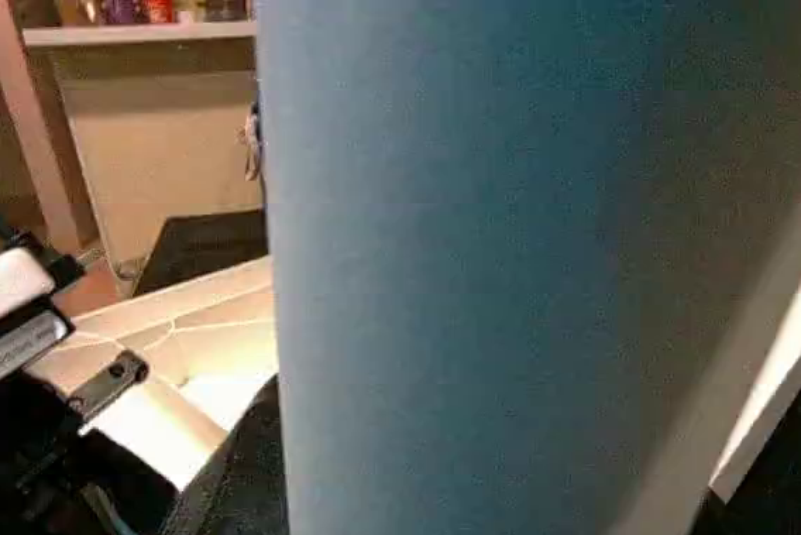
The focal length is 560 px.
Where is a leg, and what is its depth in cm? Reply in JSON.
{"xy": [506, 325], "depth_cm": 4.7}
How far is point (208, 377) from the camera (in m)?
0.375
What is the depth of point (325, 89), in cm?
4.4
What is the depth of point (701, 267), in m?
0.046
